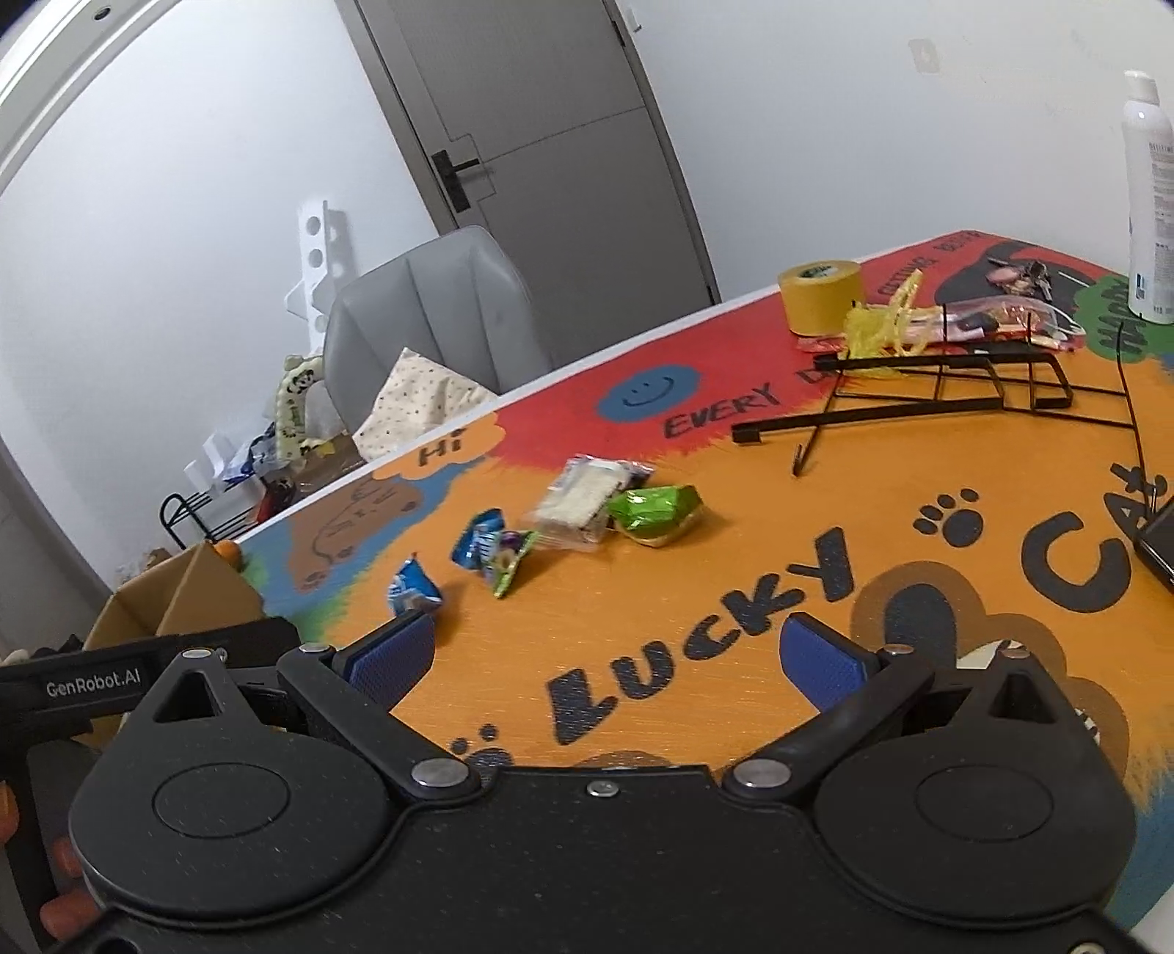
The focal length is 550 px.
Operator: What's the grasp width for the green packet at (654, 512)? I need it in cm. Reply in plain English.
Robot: The green packet at (654, 512) measures 3.5 centimetres across.
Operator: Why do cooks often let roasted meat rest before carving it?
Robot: Resting helps the meat keep more of its juices when it is cut.
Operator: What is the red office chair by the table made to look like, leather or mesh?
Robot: The chair is grey rather than red, and it looks like leather.
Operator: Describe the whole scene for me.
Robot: A black gripper with blue pads reaches over a brightly painted table that has words, paw prints and a smiley face on it. Several small wrapped packets lie in the middle, with a black wire rack, a roll of tape and a white bottle towards the right. Behind the table are a chair, some clutter against a white wall and a door.
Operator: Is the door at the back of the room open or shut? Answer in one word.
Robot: Shut
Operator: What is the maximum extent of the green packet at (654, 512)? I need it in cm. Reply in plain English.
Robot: The maximum extent of the green packet at (654, 512) is roughly 5.2 centimetres.
